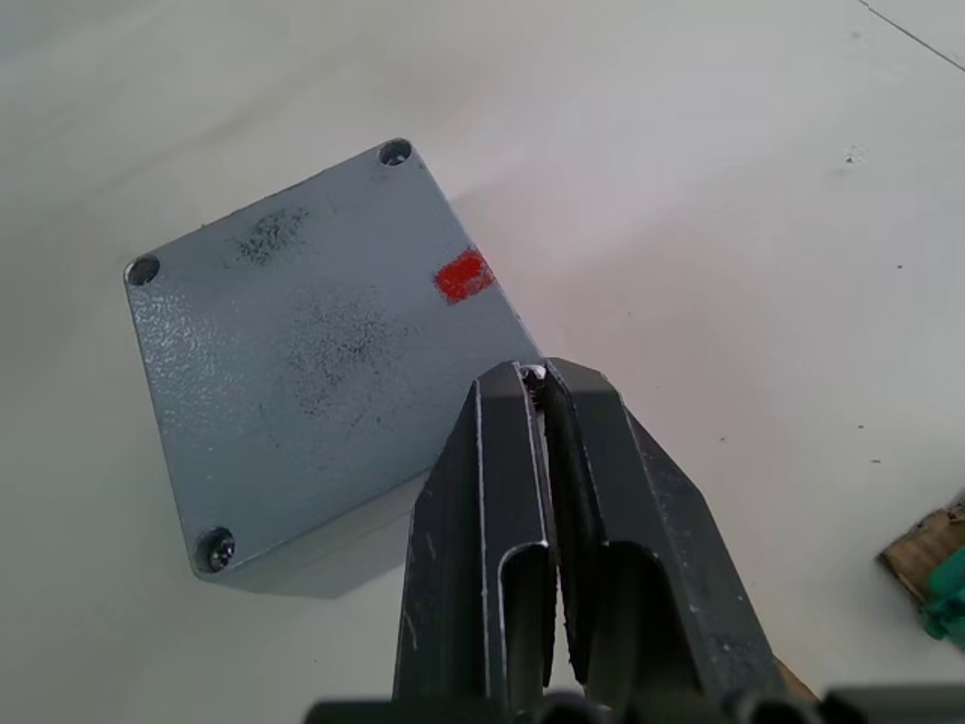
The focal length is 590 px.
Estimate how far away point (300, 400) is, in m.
0.108
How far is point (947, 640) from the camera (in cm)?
13.1
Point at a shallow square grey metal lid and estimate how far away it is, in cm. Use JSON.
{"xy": [320, 328], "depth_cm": 11.5}
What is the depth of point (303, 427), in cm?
10.6
